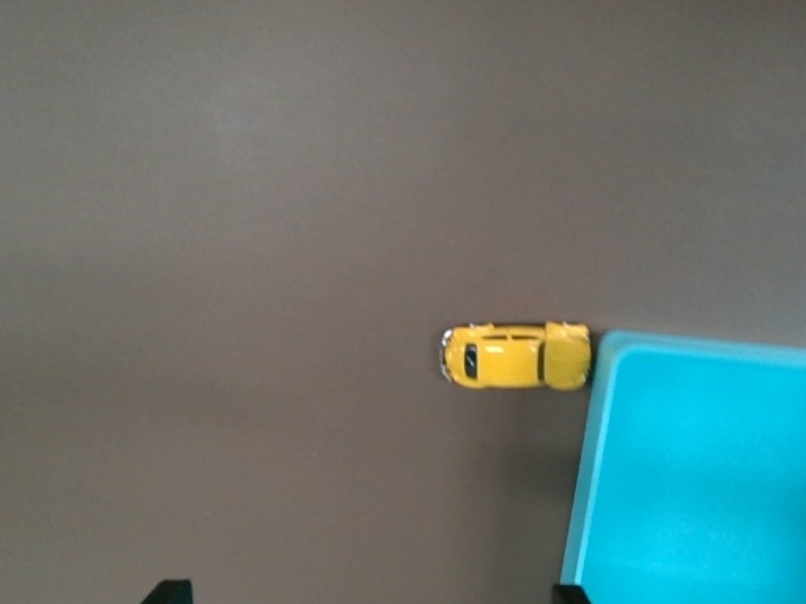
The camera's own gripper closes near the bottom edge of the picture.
The camera is separated from the yellow beetle car by 43.4 centimeters.
The planar move that aligns the end effector with the yellow beetle car is 10.6 centimeters right and 4.4 centimeters up.
The lateral shift required before the jaws line up with the turquoise bin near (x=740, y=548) is 26.8 centimeters right.
Along the camera's viewing axis, the turquoise bin is 47.7 centimeters out.
